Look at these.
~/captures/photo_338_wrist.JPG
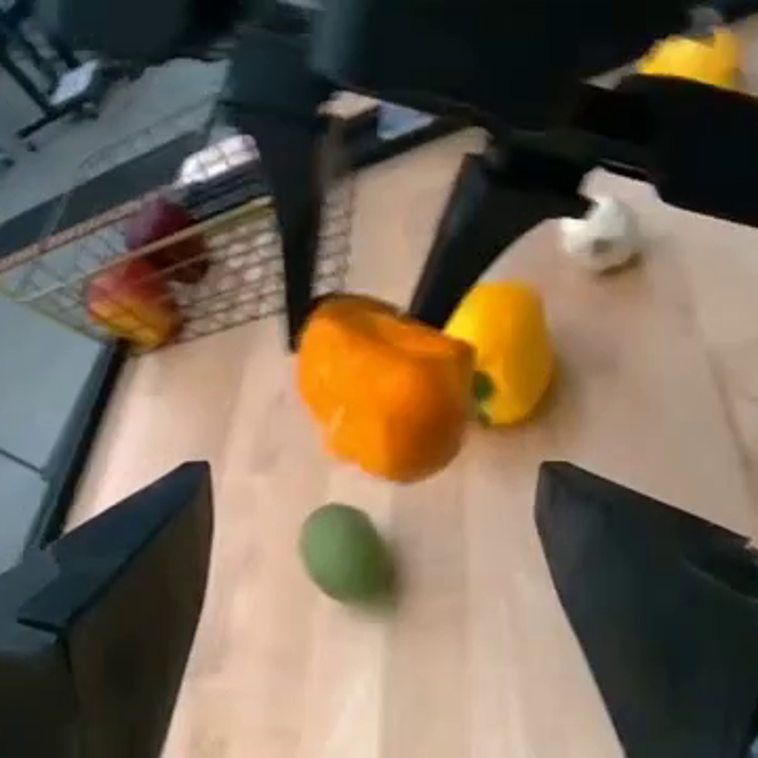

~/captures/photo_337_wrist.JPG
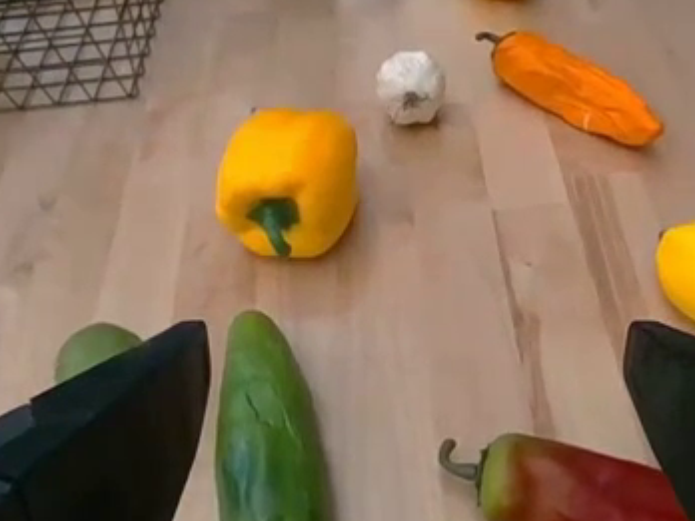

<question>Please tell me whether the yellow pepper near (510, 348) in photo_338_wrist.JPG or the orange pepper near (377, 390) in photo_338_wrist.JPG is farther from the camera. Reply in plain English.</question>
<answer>It would be the yellow pepper.</answer>
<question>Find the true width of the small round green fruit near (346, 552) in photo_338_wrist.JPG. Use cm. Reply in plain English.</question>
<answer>Close to 4.4 centimetres.</answer>
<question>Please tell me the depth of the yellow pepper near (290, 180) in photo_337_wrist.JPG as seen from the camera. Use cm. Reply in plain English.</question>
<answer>Somewhere near 33.0 centimetres.</answer>
